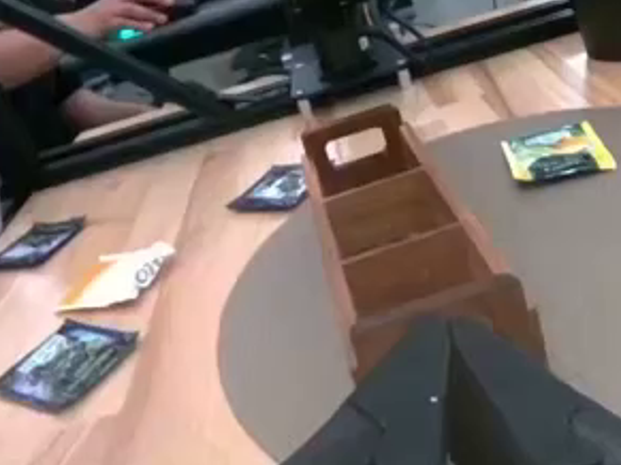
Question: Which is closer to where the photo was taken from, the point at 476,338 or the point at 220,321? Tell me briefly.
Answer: The point at 476,338, I think.

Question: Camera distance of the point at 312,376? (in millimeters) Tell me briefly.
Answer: Depth: 355 mm.

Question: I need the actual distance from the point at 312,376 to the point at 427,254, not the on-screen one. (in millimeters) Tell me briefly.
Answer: Straight line: 85 mm.

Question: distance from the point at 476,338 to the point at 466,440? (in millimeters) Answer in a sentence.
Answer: It comes to 14 mm.

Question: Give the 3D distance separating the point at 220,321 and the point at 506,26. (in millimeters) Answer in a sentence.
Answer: I'd say 496 mm.

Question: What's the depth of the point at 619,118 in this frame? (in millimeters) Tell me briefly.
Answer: Roughly 494 mm from the viewpoint.

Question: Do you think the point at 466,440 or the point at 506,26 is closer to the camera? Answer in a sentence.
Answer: The point at 466,440 is the nearer one.

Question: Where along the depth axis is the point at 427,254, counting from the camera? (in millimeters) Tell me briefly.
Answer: Roughly 351 mm.

